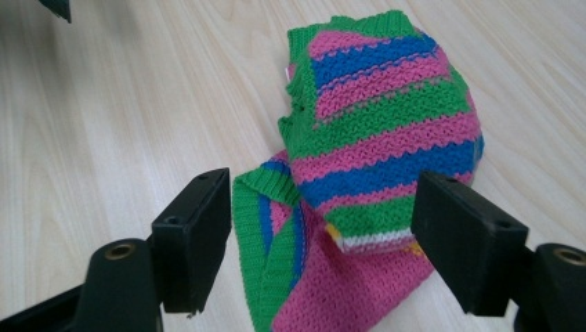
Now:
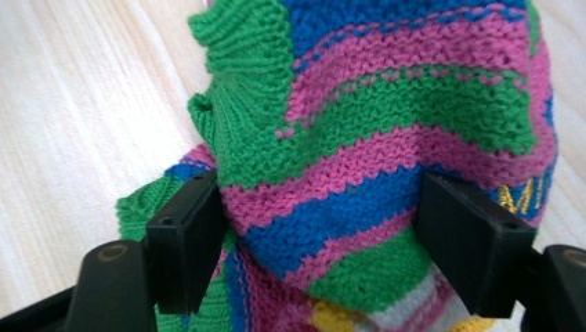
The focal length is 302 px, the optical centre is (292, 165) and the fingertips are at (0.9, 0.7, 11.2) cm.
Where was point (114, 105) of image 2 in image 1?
[229, 130]
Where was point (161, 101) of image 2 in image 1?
[256, 128]
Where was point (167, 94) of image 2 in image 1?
[261, 125]
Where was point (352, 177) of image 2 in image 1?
[369, 159]
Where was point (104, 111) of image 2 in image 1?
[223, 133]
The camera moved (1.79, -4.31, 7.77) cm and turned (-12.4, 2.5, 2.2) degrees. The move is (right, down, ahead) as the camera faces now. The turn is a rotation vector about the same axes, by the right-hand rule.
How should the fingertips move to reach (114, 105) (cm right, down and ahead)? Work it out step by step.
Same point in image 1: (229, 130)
Lens distortion: small
Without the rotation = (229, 130) rotated by (12.4, -2.5, -2.2) degrees = (209, 63)
Parallax in x = 209 - 114 = 95 px
Pixels from centre = 209 - 292 = -83 px
Depth = (focal length * move right - pixels from centre * move ahead) / parallax = (302 * 1.79 - (-83) * 7.77) / 95 = (540.58 - (-644.91)) / 95 = 1185.49 / 95 = 12.5 cm
Right of the camera = (x - centre x) * depth / focal length = (114 - 292) * 12.5 / 302 = -7.4 cm
Down from the camera = (y - centre y) * depth / focal length = (105 - 165) * 12.5 / 302 = -2.5 cm
Offset = (right, down, depth) - fingertips = (-7.4, -2.5, 12.5) - (0.9, 0.7, 11.2) = (-8.3, -3.2, 1.3) cm
Between the fingers? no
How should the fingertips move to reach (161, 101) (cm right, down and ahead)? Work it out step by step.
Same point in image 1: (256, 128)
Lens distortion: small
Without the rotation = (256, 128) rotated by (12.4, -2.5, -2.2) degrees = (237, 60)
Parallax in x = 237 - 161 = 76 px
Pixels from centre = 237 - 292 = -55 px
Depth = (focal length * move right - pixels from centre * move ahead) / parallax = (302 * 1.79 - (-55) * 7.77) / 76 = (540.58 - (-427.35)) / 76 = 967.93 / 76 = 12.7 cm
Right of the camera = (x - centre x) * depth / focal length = (161 - 292) * 12.7 / 302 = -5.5 cm
Down from the camera = (y - centre y) * depth / focal length = (101 - 165) * 12.7 / 302 = -2.7 cm
Offset = (right, down, depth) - fingertips = (-5.5, -2.7, 12.7) - (0.9, 0.7, 11.2) = (-6.4, -3.4, 1.5) cm
Between the fingers? no
